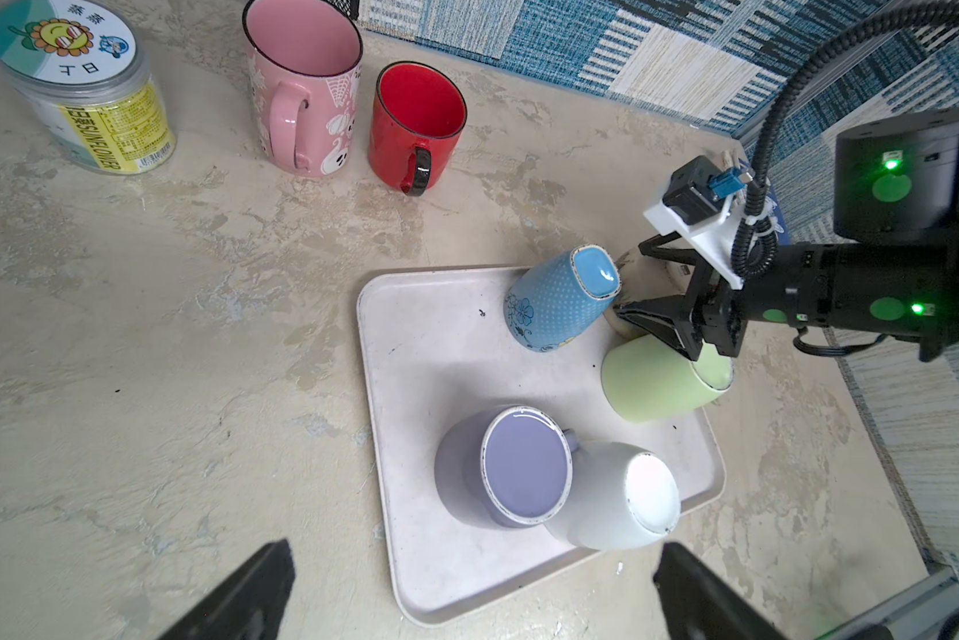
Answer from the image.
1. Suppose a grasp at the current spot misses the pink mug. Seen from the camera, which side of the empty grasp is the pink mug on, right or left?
Left
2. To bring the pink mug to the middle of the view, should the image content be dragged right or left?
Right
